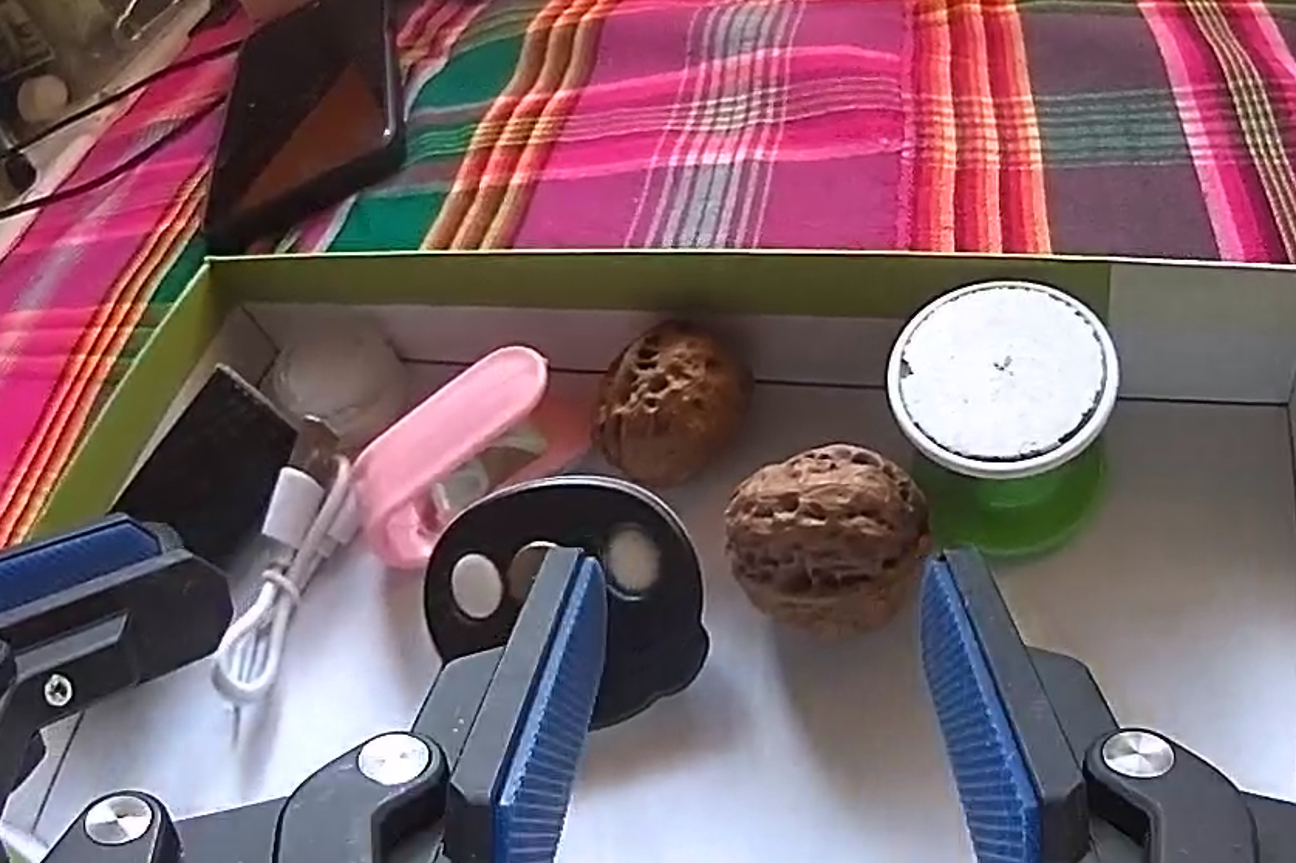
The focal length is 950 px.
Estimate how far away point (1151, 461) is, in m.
0.153
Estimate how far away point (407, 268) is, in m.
0.186
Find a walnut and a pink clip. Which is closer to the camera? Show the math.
Walnut: pixel (825, 529), depth ~ 13.1 cm
Pink clip: pixel (404, 501), depth ~ 15.9 cm
Compare the depths: 13.1 < 15.9
Closer to the camera: walnut
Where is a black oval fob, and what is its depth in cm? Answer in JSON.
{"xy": [653, 627], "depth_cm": 14.0}
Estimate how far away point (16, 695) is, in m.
0.095
